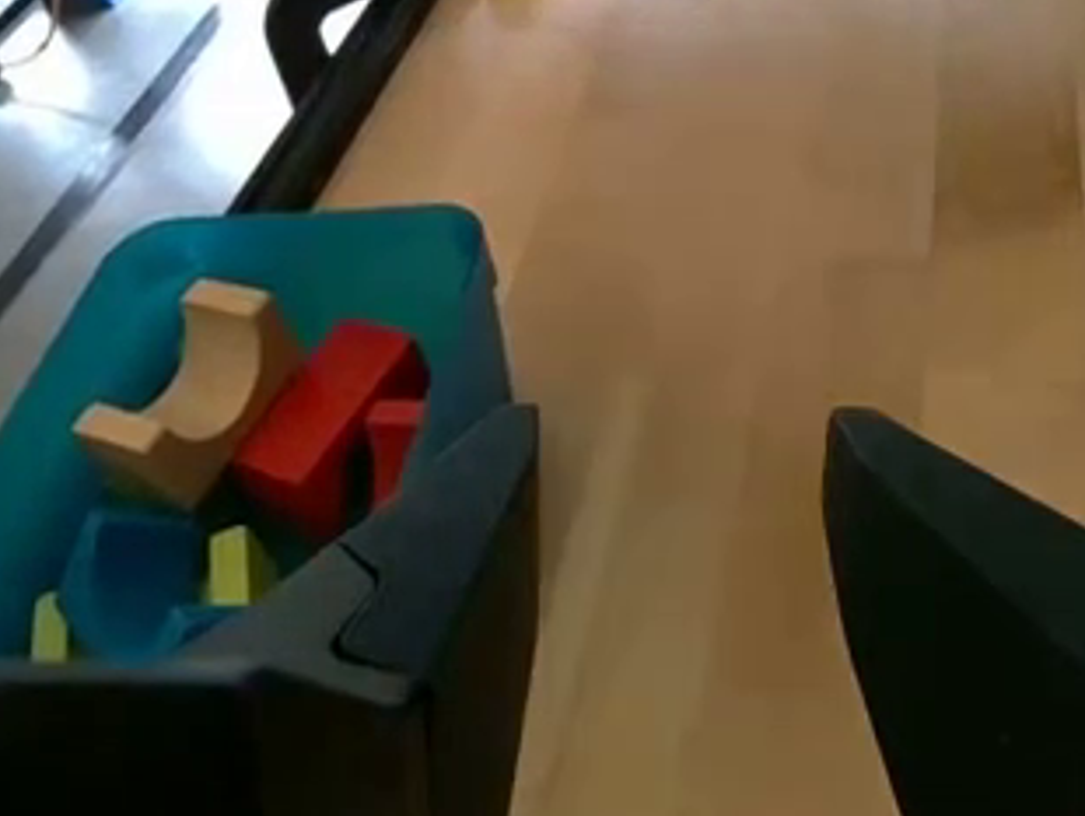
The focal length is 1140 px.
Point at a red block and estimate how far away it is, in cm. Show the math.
Pixel: (369, 365)
Endpoints: (275, 512), (384, 329)
Size in the image = √((384 − 275)² + (512 − 329)²) = 213 px
Physical size ≈ 6.4 cm
Distance from the camera = focal length × physical size ÷ size in the image = 1140 × 6.4 ÷ 213 = 34.3 cm
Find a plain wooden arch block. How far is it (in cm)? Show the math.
Pixel: (166, 450)
Endpoints: (122, 480), (274, 302)
Size in the image = √((274 − 122)² + (480 − 302)²) = 234 px
Physical size ≈ 6.3 cm
Distance from the camera = focal length × physical size ÷ size in the image = 1140 × 6.3 ÷ 234 = 30.7 cm
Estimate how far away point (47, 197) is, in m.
2.211
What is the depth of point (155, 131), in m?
2.309
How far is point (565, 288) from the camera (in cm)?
39.3
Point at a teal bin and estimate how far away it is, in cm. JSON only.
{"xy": [369, 264], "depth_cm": 35.1}
